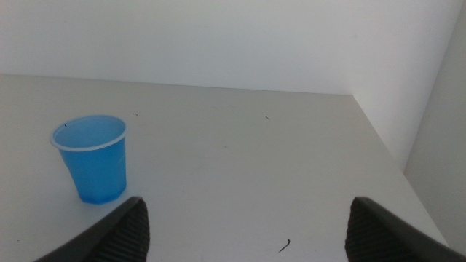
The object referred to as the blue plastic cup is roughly 93 millimeters long.
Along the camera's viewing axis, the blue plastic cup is 312 millimeters out.
